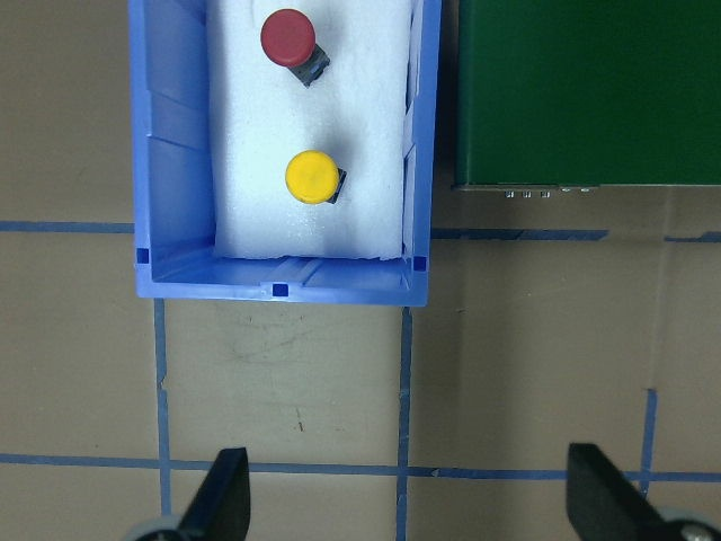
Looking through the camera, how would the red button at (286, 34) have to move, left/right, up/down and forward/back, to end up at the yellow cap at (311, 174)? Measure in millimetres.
16 to the right; 95 down; 12 forward
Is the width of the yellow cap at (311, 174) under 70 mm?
Yes
